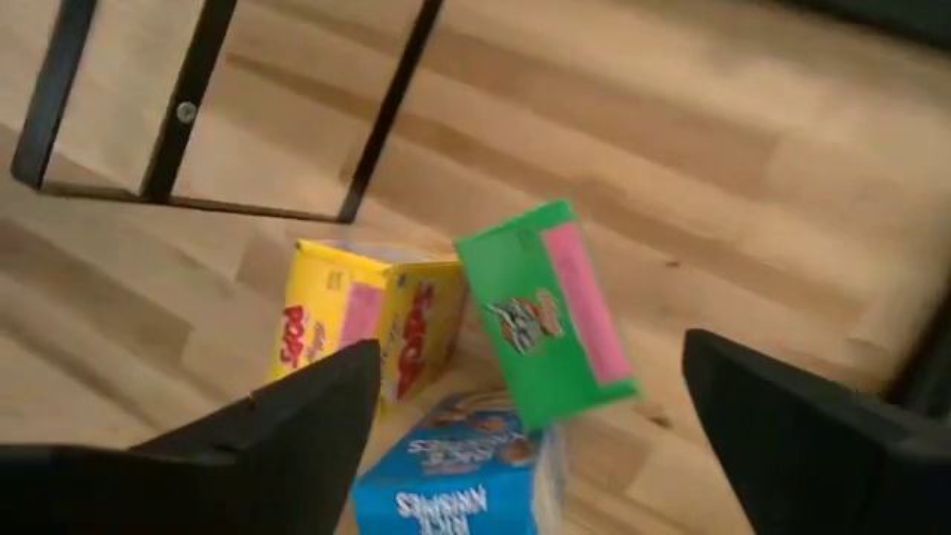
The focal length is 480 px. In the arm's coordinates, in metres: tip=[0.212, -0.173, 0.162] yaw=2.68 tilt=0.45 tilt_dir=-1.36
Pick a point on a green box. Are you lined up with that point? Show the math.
Green box: at (543, 311)
Spot straight below the gripper: (562, 321)
Gap right in the picture: about -0.006 m
Gap up in the picture: about 0.003 m
Picture right, in the arm's axes = (cos(yaw), sin(yaw)) = (cos(2.68), sin(2.68)) = (-0.895, 0.445)
Picture up, in the arm's axes = (-sin(yaw), cos(yaw)) = (-0.445, -0.895)
Move = gap right * picture right + gap up * picture up = -0.006 * (-0.895, 0.445) + 0.003 * (-0.445, -0.895) = (0.004, -0.005) m
Target = tip + move = (0.212, -0.173) + (0.004, -0.005) = (0.216, -0.178) m
Length of the move = sqrt(0.004^2 + (-0.005)^2) = 0.006 m
Lined up (within 0.02 m)? 0.006 < 0.02, so yes
